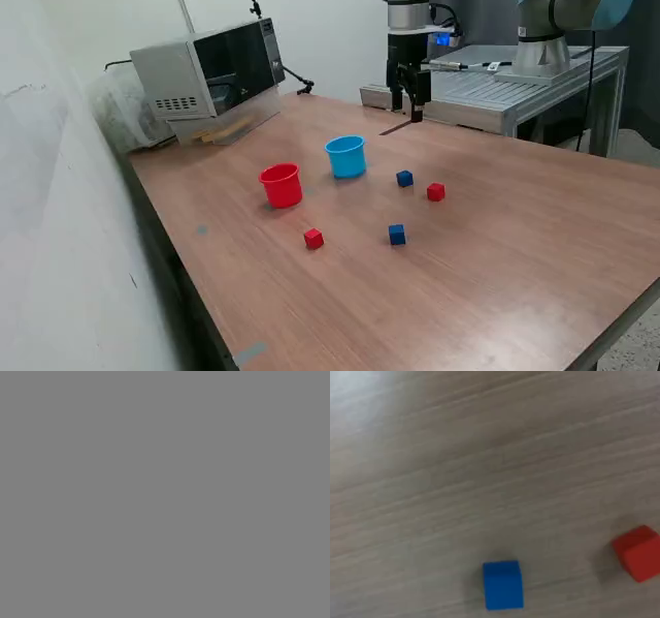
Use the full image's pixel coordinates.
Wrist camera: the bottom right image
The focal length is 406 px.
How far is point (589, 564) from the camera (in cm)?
29.3
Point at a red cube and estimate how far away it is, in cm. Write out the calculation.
Location: (638, 552)
Edges: (629, 530), (654, 576)
Apparent span = √((654 − 629)² + (576 − 530)²) = 52 px
Real span ≈ 3.5 cm
Distance = focal length × real span ÷ apparent span = 406 × 3.5 ÷ 52 = 27.3 cm
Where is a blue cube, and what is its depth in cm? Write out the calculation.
Location: (503, 585)
Edges: (483, 586), (523, 583)
Apparent span = √((523 − 483)² + (586 − 583)²) = 40 px
Real span ≈ 2.6 cm
Distance = focal length × real span ÷ apparent span = 406 × 2.6 ÷ 40 = 26.4 cm
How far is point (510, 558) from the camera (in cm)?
29.5
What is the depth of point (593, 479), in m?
0.278
